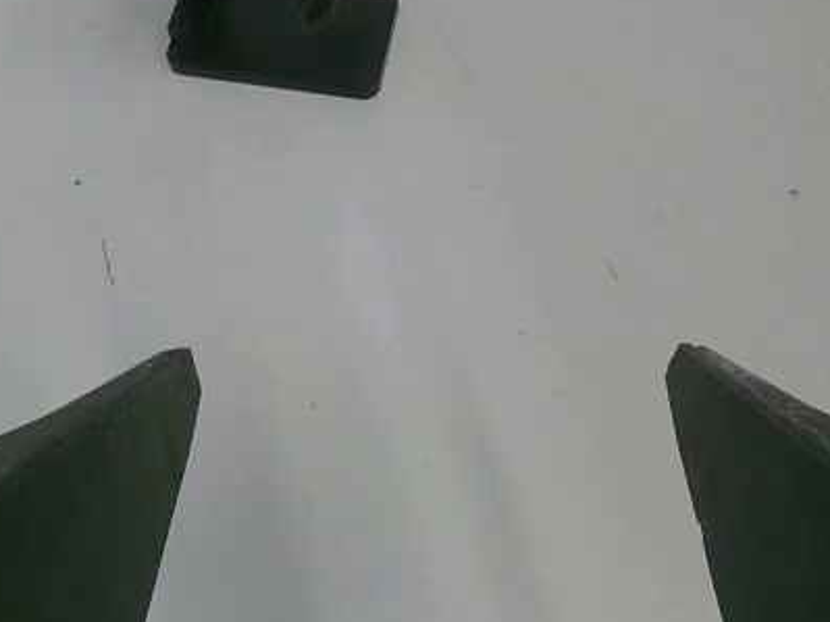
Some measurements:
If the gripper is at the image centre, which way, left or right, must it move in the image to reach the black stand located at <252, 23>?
left
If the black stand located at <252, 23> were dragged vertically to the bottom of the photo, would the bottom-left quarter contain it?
yes
